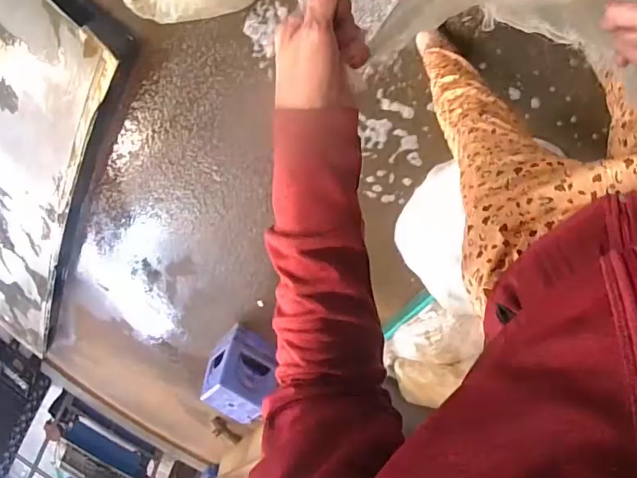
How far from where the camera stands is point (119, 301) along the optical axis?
7.302 feet

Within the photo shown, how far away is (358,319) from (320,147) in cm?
12.6

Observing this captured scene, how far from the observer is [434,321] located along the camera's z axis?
144.8cm

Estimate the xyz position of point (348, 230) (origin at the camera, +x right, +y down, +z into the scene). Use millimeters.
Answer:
(21, -6, 355)

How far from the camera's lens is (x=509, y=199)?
54.3cm

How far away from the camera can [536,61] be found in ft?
3.421

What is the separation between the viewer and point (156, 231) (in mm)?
1781

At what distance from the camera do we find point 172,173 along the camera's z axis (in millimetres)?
1602

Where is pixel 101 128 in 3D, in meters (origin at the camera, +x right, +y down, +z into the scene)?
(-0.771, -0.341, 1.603)

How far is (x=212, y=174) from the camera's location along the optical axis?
5.074 feet

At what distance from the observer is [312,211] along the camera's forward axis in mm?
332

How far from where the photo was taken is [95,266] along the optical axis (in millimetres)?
2158

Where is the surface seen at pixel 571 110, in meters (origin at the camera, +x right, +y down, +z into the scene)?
(0.613, -0.314, 1.096)
